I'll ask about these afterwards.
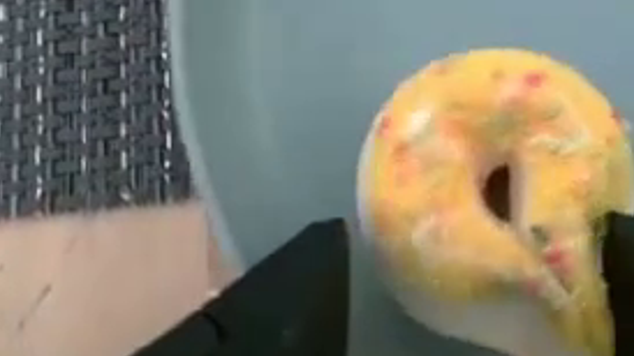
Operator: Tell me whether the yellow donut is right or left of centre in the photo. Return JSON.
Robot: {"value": "right"}
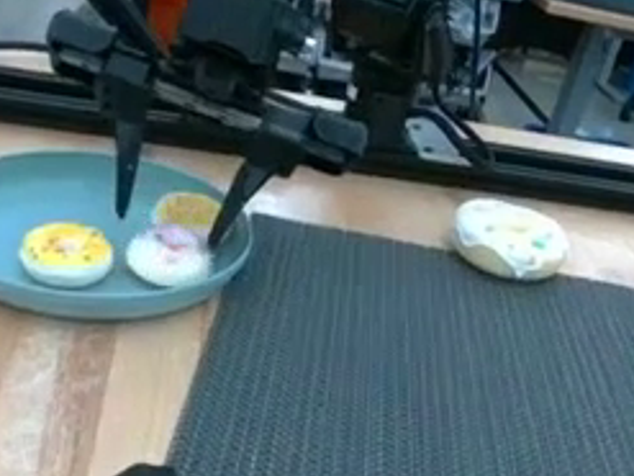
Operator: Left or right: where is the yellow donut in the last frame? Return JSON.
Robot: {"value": "left"}
